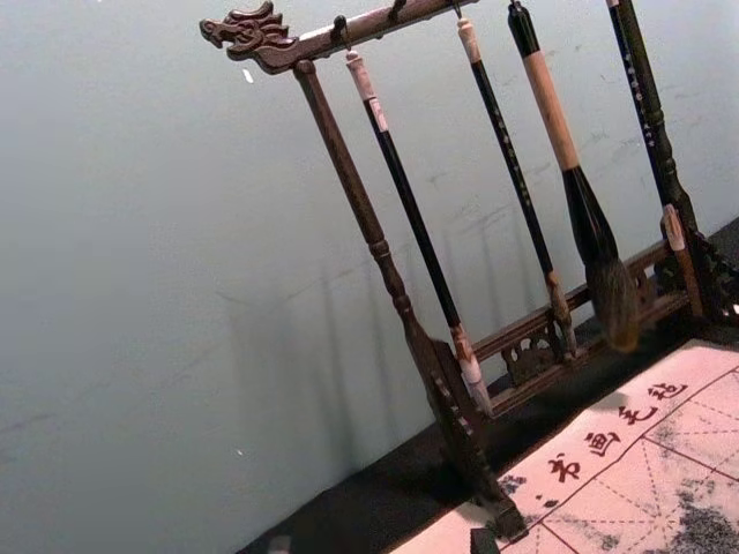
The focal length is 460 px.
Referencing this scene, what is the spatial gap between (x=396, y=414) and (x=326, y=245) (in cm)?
16.9

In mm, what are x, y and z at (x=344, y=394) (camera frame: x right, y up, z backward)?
(-23, -109, -401)

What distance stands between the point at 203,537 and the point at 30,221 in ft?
0.934

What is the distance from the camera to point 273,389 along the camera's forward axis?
38.2 centimetres

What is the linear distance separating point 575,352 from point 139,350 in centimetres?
31.1

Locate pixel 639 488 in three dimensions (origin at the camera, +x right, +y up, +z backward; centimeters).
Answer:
(13.2, -10.7, -22.1)

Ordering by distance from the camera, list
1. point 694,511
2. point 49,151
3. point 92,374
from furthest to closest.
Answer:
point 92,374, point 49,151, point 694,511

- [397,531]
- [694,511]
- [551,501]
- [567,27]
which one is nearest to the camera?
[694,511]

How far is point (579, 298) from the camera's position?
29.3 centimetres

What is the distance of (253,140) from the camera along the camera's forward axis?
34.6 centimetres

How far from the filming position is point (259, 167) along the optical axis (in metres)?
0.350

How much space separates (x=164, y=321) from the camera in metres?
0.347

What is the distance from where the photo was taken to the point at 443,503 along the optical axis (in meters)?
0.270

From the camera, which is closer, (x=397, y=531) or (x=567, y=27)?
(x=397, y=531)

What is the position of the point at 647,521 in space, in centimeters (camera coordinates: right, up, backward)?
(12.7, -11.6, -20.8)

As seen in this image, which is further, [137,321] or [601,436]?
[137,321]

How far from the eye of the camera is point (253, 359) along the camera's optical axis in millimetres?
373

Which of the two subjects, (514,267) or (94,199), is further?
(514,267)

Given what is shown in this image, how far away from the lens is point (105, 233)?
1.066 feet

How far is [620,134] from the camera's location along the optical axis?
449 millimetres

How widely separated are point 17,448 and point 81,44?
0.291m

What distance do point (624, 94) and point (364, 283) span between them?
0.319 metres

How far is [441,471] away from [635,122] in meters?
0.389
